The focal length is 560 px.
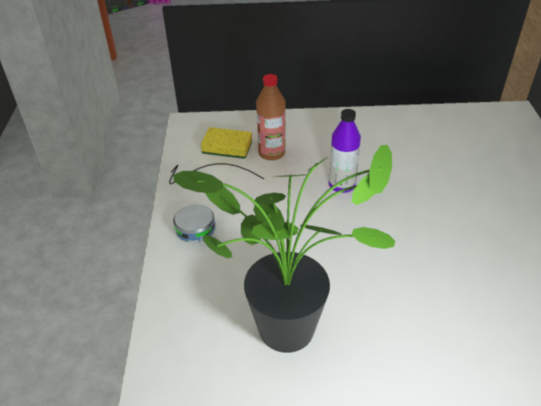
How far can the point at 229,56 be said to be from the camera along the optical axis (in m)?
1.594

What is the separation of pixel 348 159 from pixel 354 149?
2.5 centimetres

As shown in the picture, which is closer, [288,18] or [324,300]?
[324,300]

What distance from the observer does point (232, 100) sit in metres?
1.692

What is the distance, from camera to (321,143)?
4.526 feet

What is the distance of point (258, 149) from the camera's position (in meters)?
1.339

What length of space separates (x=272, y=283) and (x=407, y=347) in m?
0.264

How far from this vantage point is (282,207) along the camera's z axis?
3.989 ft

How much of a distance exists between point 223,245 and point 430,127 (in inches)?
33.25

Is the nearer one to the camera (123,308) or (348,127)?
(348,127)

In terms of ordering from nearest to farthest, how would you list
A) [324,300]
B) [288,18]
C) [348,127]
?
[324,300] → [348,127] → [288,18]

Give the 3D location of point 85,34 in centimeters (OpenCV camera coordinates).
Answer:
(-82.2, -75.0, 248.3)

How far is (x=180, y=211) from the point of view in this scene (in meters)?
1.162

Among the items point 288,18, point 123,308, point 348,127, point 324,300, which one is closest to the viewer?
point 324,300

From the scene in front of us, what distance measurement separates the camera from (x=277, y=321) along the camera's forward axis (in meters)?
0.862

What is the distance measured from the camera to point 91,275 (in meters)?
2.178

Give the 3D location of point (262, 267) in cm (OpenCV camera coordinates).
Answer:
(-1.4, 10.8, 92.8)

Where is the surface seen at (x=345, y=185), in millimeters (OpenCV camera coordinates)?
(165, -38, 1232)

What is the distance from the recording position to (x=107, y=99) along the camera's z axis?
280.0cm

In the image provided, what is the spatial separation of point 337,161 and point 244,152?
24.8 centimetres

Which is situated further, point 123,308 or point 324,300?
point 123,308

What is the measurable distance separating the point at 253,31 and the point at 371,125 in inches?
16.75

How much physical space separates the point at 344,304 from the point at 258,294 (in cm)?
21.1
